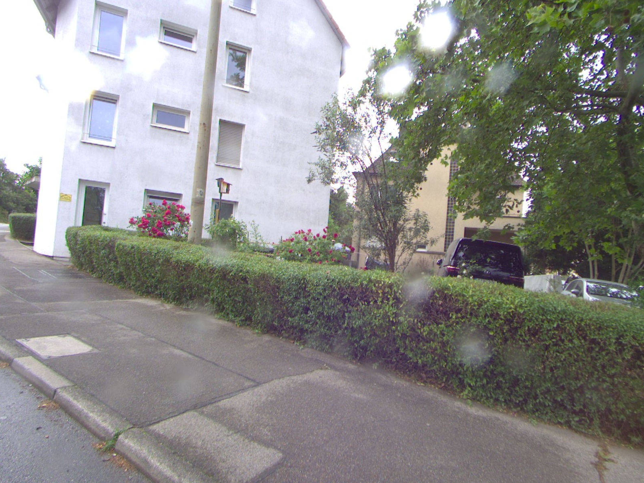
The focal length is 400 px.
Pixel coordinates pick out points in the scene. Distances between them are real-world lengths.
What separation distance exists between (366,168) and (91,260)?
7371 millimetres

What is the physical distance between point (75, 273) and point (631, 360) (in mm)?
11013

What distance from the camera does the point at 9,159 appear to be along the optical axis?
67.5 metres

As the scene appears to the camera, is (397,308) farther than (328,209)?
No

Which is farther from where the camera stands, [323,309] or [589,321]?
[323,309]

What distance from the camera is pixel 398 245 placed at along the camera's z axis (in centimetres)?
738

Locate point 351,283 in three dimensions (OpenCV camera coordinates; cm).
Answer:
(36, 48, 472)

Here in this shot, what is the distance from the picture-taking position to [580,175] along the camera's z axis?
6.55 m

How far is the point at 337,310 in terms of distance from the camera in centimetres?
475

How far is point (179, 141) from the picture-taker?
13767 millimetres

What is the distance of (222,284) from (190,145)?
9.09m

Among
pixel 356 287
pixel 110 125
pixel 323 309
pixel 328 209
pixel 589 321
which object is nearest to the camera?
pixel 589 321

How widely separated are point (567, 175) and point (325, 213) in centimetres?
977

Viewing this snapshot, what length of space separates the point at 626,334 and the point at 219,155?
528 inches

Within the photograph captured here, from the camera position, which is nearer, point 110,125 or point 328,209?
point 110,125

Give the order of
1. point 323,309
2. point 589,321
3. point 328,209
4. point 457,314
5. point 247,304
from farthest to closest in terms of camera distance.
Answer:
1. point 328,209
2. point 247,304
3. point 323,309
4. point 457,314
5. point 589,321

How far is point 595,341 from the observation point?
3.18 meters

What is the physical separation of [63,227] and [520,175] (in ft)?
42.0

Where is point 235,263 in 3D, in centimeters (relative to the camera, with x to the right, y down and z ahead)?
(-132, 32, 614)

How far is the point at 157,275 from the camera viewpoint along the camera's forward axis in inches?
294

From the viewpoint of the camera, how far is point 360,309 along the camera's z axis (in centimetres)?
458

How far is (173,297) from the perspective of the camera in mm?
7263

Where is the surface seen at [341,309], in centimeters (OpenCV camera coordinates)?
(25, 79, 476)
